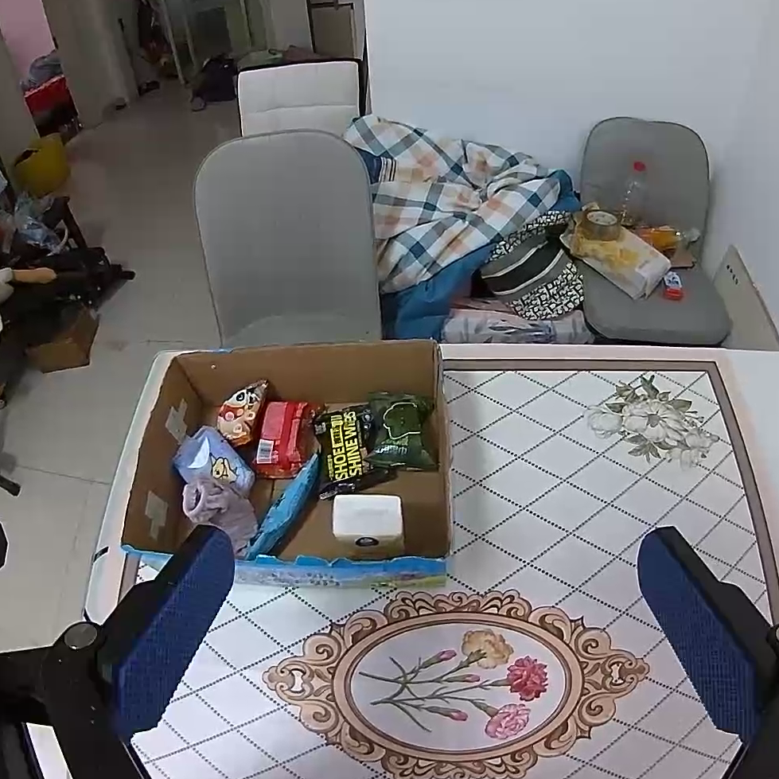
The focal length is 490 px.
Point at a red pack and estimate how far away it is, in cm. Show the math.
Position in the image: (282, 426)
Endpoints: (277, 479), (289, 400)
Size in pixels = √((289 − 277)² + (479 − 400)²) = 80 px
Actual size ≈ 9.9 cm
Distance = focal length × actual size ÷ size in pixels = 490 × 9.9 ÷ 80 = 60.6 cm
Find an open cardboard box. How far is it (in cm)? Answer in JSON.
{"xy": [151, 438], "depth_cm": 49.9}
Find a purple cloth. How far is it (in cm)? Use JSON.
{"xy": [215, 506], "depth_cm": 44.7}
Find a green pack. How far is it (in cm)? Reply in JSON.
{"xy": [399, 430], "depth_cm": 54.4}
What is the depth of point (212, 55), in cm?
328.1
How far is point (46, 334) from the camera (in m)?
1.545
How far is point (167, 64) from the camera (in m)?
3.580
